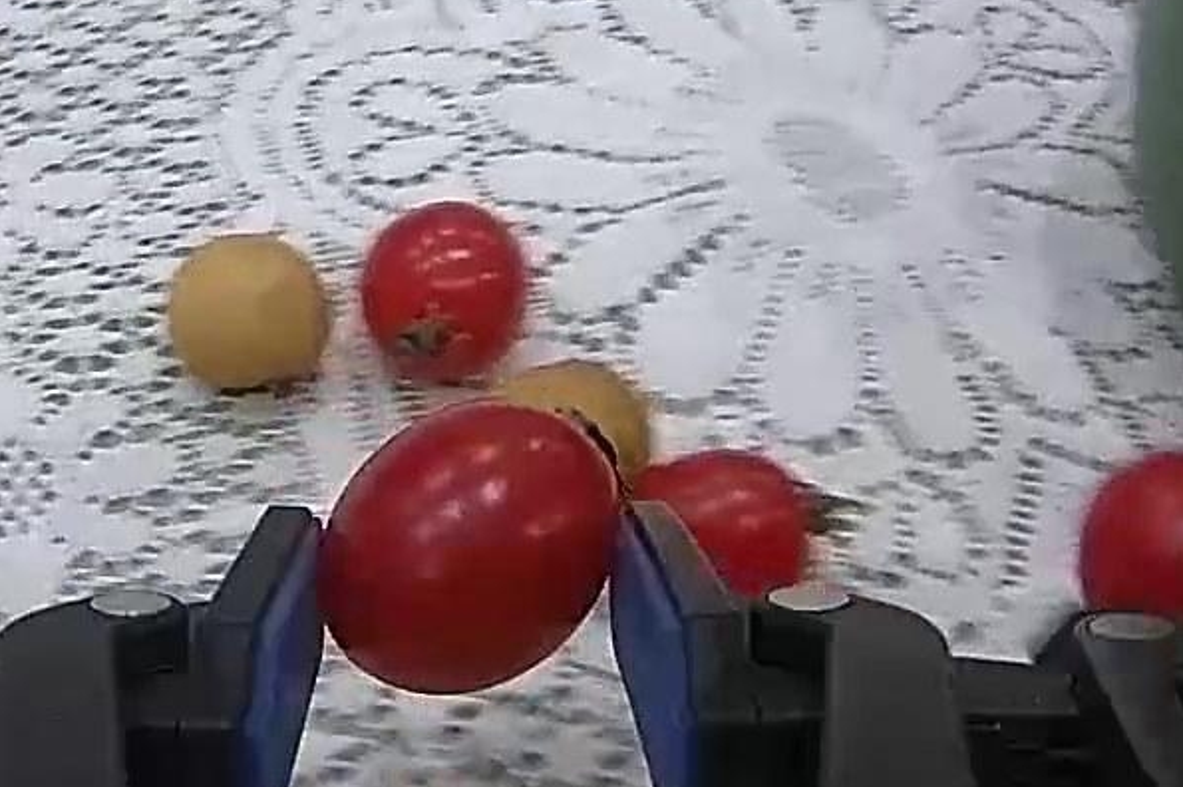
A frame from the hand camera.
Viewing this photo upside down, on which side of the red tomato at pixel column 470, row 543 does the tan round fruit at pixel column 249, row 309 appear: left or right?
Right
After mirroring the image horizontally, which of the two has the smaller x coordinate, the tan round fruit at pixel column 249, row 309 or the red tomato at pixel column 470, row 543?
The red tomato
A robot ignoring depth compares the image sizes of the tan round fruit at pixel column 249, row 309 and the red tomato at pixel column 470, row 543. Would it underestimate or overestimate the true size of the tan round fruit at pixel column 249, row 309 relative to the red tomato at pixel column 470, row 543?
Underestimate
